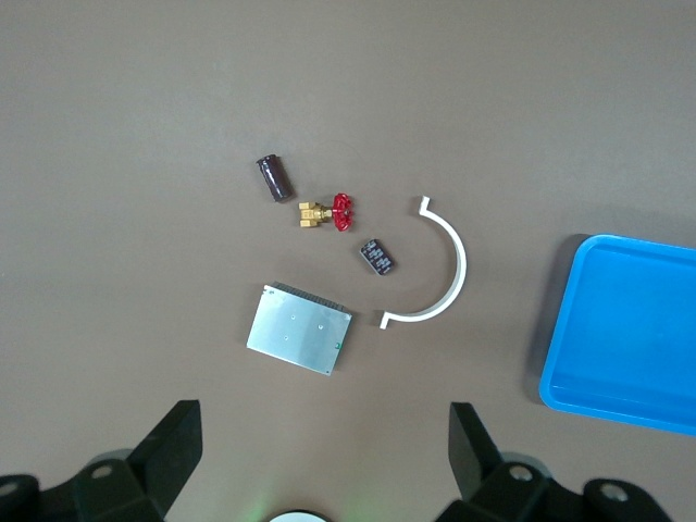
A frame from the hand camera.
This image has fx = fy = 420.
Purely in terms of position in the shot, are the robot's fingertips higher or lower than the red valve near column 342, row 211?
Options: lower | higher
lower

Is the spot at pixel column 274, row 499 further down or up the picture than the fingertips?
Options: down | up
down

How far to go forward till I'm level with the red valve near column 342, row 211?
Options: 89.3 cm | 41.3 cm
41.3 cm

